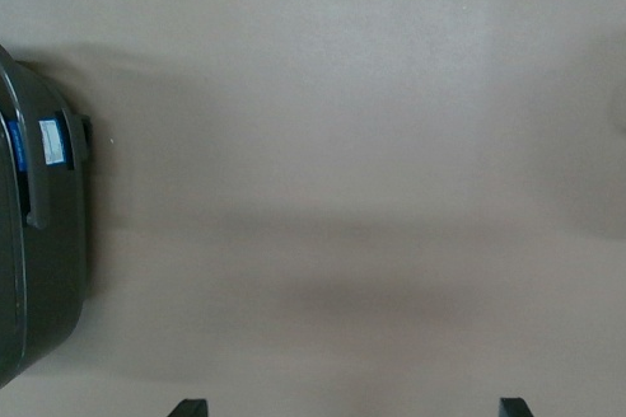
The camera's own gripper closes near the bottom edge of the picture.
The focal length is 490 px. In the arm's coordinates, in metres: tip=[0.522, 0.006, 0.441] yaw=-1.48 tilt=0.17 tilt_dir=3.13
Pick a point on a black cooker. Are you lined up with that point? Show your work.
Black cooker: pixel (26, 219)
Where the gripper would land: (382, 180)
Offset right in the image ~ -0.333 m
Offset up in the image ~ -0.004 m
Image right, in the arm's axes = (cos(yaw), sin(yaw)) = (cos(-1.48), sin(-1.48)) = (0.091, -0.996)
Image up, in the arm's axes = (-sin(yaw), cos(yaw)) = (0.996, 0.091)
Move = offset right * image right + offset up * image up = -0.333 * (0.091, -0.996) + (-0.004) * (0.996, 0.091) = (-0.034, 0.331) m
Goal = tip + move = (0.522, 0.006) + (-0.034, 0.331) = (0.488, 0.337) m
Distance to move = sqrt((-0.034)**2 + 0.331**2) = 0.333 m
Lined up (within 0.02 m)? 0.333 >= 0.02, so no
